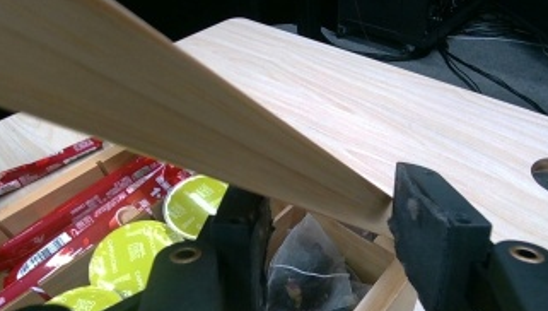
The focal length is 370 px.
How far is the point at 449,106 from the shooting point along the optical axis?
0.40m

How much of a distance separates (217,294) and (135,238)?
17.9 cm

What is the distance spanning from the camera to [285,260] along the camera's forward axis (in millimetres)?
199

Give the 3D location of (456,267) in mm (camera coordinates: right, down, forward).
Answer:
(36, 22, 70)

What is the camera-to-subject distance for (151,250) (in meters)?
0.22

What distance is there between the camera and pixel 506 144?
34.6 cm

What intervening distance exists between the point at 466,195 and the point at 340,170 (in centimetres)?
26.9

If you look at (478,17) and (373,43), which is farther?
(478,17)

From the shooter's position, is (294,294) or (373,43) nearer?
(294,294)

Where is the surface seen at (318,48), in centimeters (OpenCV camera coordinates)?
(6.6, -15.5, 54.4)

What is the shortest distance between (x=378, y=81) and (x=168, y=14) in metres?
1.10

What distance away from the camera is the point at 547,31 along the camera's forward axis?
4.840 feet

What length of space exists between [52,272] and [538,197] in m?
0.36

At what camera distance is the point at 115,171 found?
28.1 centimetres

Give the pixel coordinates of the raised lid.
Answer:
[110, 91]

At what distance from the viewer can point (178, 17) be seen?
1.39 m

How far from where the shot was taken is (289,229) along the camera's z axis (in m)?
0.22
